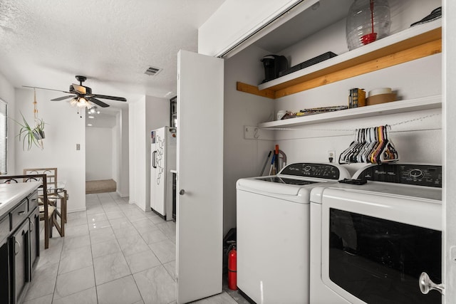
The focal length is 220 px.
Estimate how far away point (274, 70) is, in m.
2.346
